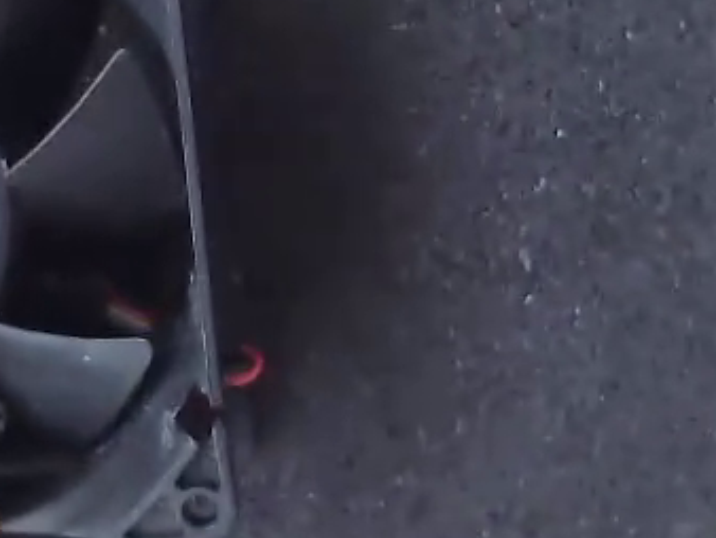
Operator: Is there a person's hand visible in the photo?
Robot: No, there is no hand visible in the photo.
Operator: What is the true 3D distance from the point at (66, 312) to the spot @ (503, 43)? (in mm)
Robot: 74 millimeters
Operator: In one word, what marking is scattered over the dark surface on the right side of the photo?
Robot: Speckles
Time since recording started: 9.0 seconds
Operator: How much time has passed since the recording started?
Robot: 9.0 seconds have passed since the recording started.
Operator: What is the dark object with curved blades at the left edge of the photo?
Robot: It is a cooling fan.
